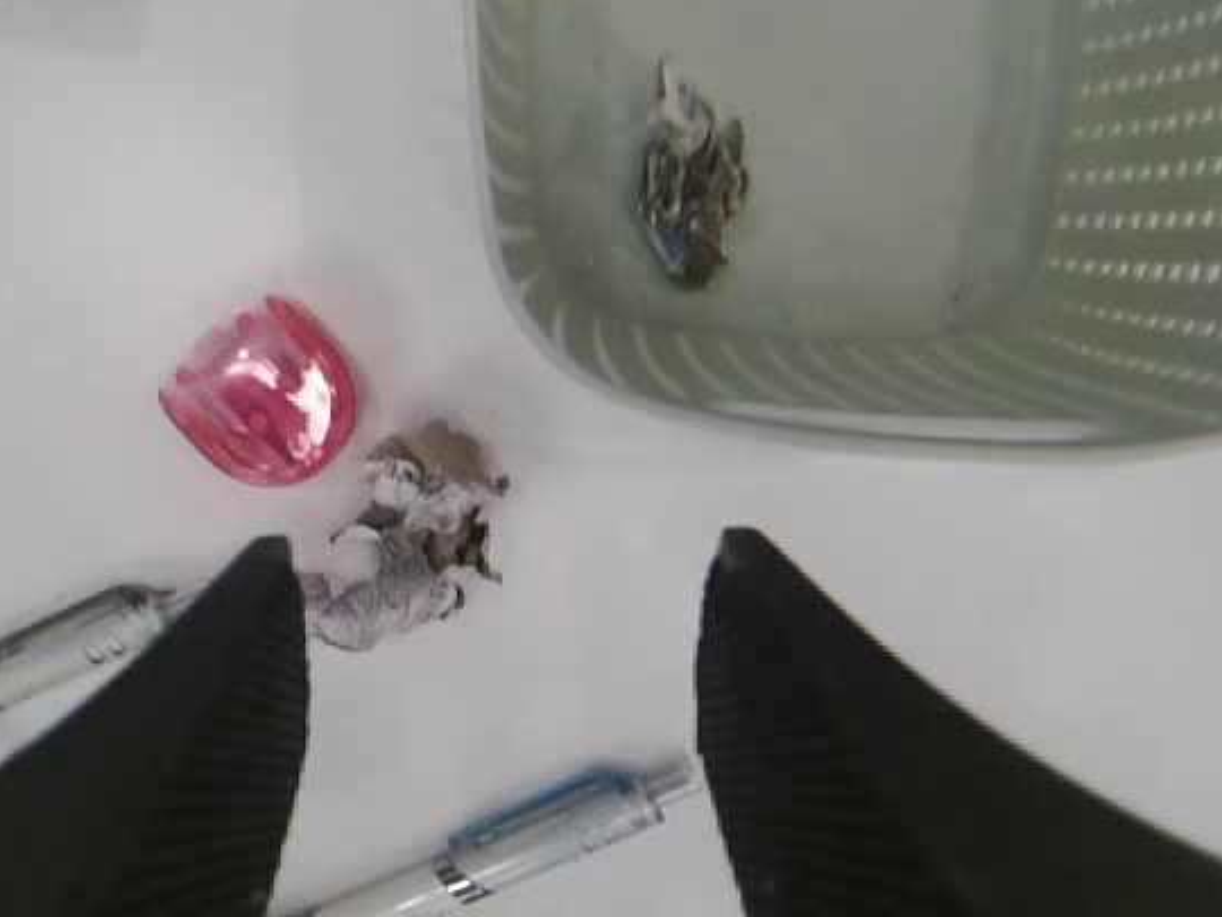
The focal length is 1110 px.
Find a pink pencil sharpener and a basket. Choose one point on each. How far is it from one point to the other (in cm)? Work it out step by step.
Pink pencil sharpener: pixel (259, 395), depth ≈ 25.0 cm
Basket: pixel (1137, 103), depth ≈ 24.6 cm
Offset across the image ≈ 20.4 cm
Depth offset = 25.0 - 24.6 = 0.4 cm
Straight-line distance = √(offset across the image² + depth offset²) = √(20.4² + 0.4²) = 20.4 cm
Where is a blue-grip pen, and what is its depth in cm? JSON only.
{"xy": [505, 850], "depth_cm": 25.8}
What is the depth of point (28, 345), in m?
0.26
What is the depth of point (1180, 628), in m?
0.27
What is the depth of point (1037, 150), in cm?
26.7
